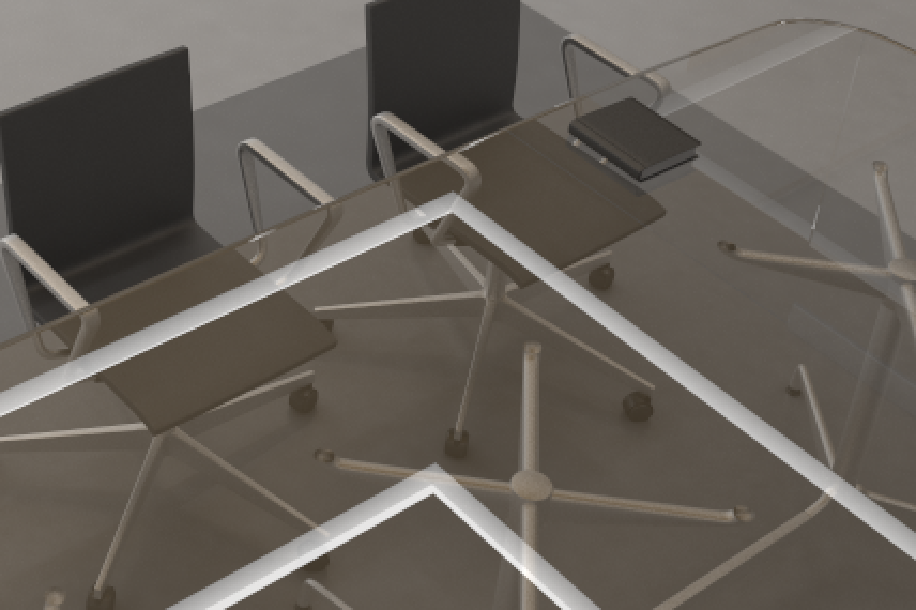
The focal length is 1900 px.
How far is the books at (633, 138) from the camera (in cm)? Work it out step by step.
Edge pixels: (569, 126), (698, 147)
True size ≈ 24.1 cm
Size in the image = √((698 - 569)² + (147 - 126)²) = 131 px
Depth = focal length · true size / size in the image = 1900 · 24.1 / 131 = 349.5 cm
